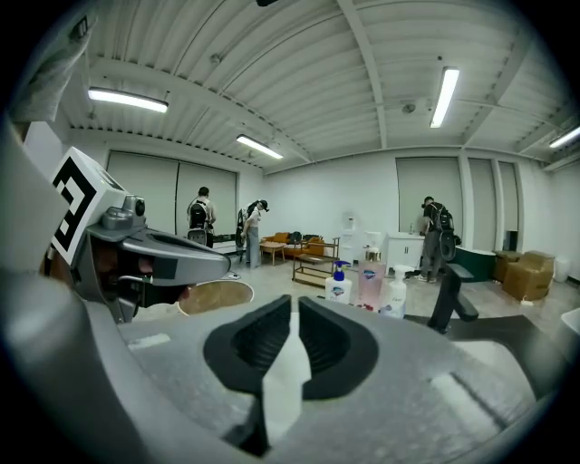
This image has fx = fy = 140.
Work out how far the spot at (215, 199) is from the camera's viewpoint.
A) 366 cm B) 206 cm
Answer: A
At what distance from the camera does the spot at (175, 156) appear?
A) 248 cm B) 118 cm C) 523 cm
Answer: A
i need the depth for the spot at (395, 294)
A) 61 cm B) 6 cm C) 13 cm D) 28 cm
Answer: D
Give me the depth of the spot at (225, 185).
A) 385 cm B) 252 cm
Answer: A
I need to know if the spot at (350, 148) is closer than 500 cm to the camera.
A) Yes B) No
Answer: A
